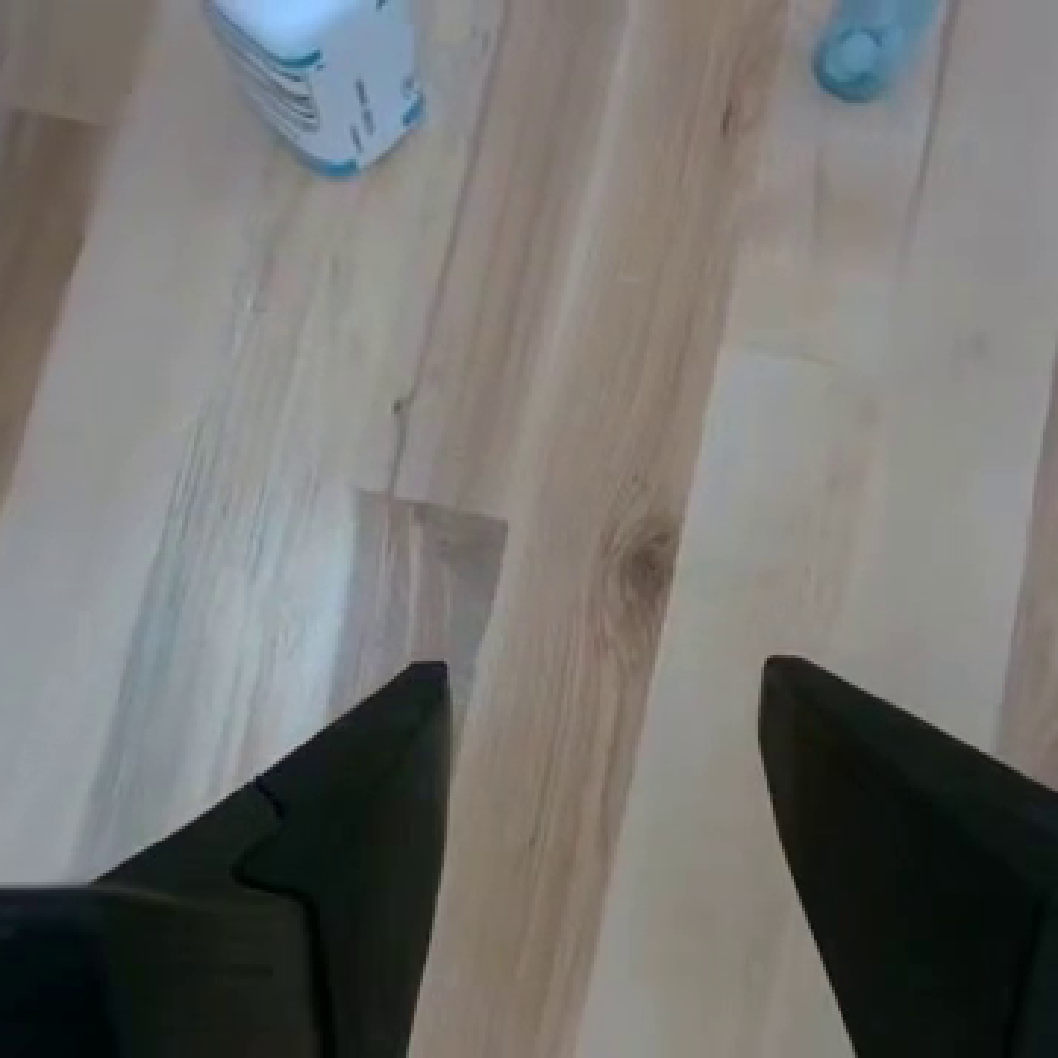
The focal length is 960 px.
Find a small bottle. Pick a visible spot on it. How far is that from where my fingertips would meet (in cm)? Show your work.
Where the fingertips would meet: at (606, 705), depth: about 11.0 cm
Small bottle: at (321, 54), depth: about 20.9 cm
Ahead = object depth - fingertip depth = 20.9 - 11.0 = 9.9 cm
Right of the fingertips: about -5.3 cm
Down from the fingertips: about -12.6 cm
Distance = sqrt(ahead^2 + right^2 + down^2) = sqrt(9.9^2 + (-5.3)^2 + (-12.6)^2) = 16.9 cm
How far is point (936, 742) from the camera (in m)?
0.083
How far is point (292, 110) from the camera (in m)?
0.230
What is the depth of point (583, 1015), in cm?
22.9
